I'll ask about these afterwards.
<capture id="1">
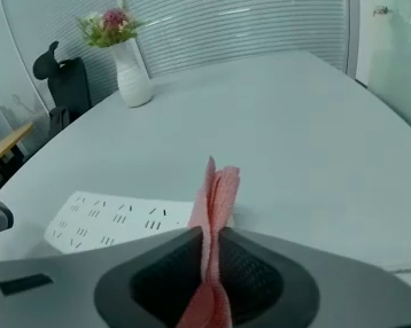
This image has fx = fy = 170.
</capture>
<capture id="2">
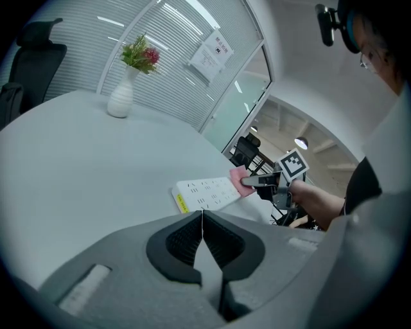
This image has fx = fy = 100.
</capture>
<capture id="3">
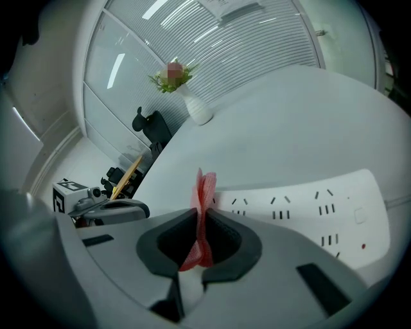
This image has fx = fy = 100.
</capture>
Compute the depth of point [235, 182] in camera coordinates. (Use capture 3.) around 159 mm
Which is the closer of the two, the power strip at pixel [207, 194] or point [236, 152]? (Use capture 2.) the power strip at pixel [207, 194]
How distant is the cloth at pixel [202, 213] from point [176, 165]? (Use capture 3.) around 278 mm
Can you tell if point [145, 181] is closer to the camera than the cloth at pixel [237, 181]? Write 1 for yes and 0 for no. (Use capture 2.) 1
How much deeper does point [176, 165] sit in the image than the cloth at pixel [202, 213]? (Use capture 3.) around 256 mm
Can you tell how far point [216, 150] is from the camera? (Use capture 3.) around 253 mm
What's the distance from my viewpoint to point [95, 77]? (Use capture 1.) around 956 mm
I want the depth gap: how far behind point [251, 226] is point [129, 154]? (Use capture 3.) around 1833 mm
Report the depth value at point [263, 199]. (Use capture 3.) around 88 mm
